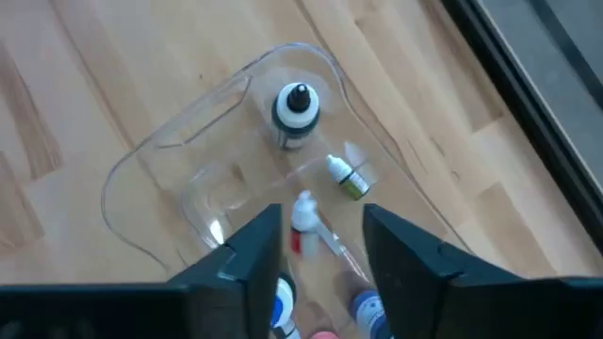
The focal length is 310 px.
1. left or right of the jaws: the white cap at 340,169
Right.
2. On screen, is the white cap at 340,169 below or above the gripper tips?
Above.
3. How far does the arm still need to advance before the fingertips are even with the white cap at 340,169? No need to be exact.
Approx. 171 mm.
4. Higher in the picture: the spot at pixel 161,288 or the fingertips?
The fingertips.
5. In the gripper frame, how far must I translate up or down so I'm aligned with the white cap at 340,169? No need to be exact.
Down by 46 mm.
